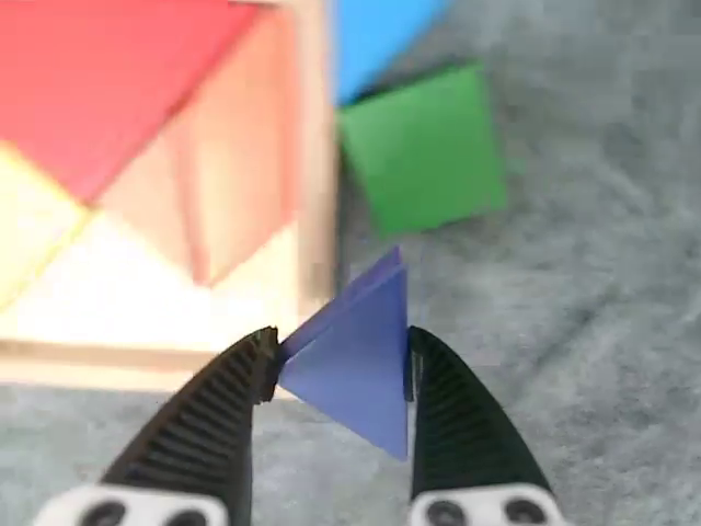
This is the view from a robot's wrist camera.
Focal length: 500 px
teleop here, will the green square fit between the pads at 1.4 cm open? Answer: no
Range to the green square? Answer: Estimated at 12.4 cm.
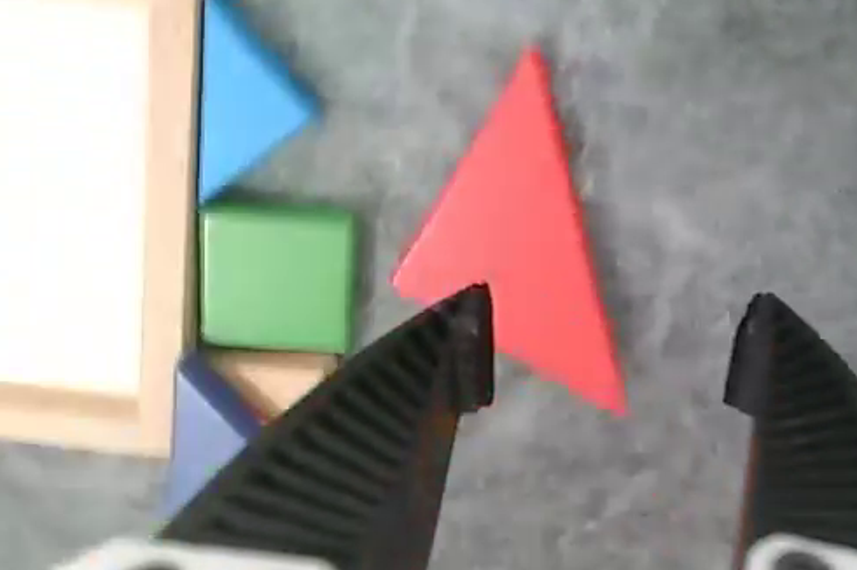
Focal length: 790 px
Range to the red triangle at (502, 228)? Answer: Estimated at 19.4 cm.
